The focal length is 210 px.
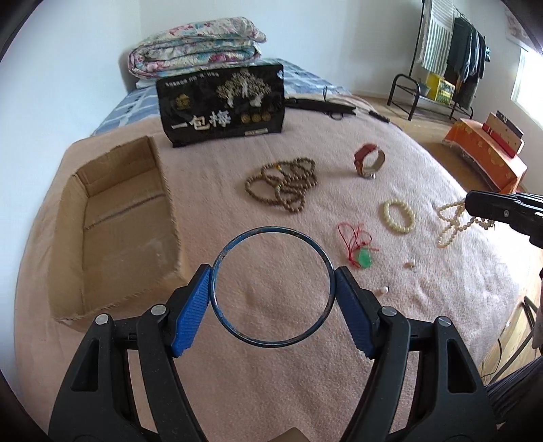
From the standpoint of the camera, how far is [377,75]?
1.602 metres

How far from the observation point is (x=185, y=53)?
2.558ft

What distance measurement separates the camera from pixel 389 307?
0.073 meters

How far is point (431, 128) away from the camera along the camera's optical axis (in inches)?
57.40

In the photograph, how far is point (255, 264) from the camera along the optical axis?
22.1 centimetres

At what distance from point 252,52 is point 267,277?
117.6 centimetres

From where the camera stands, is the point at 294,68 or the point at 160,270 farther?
the point at 294,68

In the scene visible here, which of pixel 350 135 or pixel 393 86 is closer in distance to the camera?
pixel 350 135

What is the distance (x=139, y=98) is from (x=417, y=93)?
200.1 centimetres

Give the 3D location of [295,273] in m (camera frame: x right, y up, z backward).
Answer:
(0.025, -0.063, -0.216)

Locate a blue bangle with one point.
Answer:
[272, 286]

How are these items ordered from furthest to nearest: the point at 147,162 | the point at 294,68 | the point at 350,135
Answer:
the point at 294,68, the point at 350,135, the point at 147,162

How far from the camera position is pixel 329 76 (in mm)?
1552

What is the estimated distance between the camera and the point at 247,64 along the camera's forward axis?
3.130 ft

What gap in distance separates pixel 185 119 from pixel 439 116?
2897 millimetres

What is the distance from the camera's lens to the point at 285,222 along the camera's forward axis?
0.259 metres

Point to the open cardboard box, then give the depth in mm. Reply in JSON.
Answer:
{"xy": [115, 231], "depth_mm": 231}

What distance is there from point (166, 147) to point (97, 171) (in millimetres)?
155

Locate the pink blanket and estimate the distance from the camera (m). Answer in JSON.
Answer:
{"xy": [305, 391], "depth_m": 0.137}

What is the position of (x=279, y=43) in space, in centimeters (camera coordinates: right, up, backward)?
(5.6, 132.3, -122.3)
